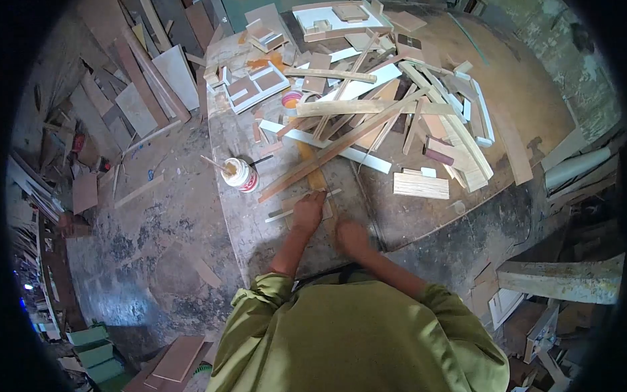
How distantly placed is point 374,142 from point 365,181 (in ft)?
0.383

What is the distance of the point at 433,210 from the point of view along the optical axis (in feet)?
1.758

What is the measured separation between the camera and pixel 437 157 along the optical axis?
53.4 cm

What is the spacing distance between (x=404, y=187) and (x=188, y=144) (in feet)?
6.449

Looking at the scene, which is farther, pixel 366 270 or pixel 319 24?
pixel 319 24

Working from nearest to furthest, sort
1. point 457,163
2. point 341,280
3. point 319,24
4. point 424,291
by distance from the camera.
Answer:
point 424,291
point 341,280
point 457,163
point 319,24

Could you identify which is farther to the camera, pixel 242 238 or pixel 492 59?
pixel 492 59

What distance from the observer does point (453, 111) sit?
1.862 feet

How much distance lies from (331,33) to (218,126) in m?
0.623

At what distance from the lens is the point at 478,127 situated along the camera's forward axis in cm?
56.4

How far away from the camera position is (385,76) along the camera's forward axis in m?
0.569

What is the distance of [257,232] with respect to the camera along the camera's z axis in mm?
613

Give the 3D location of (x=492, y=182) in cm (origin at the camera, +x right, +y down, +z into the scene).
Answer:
(65.7, -4.9, 53.9)

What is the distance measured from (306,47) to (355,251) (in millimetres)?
773

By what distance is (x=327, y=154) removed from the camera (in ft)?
1.887

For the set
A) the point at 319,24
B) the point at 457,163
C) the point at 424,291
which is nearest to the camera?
the point at 424,291

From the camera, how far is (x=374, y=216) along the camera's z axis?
0.557 m

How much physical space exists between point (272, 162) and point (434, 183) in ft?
1.677

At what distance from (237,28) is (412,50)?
174.3 cm

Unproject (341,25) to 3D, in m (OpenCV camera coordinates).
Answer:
(0.118, -0.764, 0.679)

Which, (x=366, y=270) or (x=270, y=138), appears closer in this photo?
(x=366, y=270)

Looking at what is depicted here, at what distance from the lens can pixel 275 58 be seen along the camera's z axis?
29.16 inches

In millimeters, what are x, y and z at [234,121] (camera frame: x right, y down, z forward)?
(-300, -279, 694)
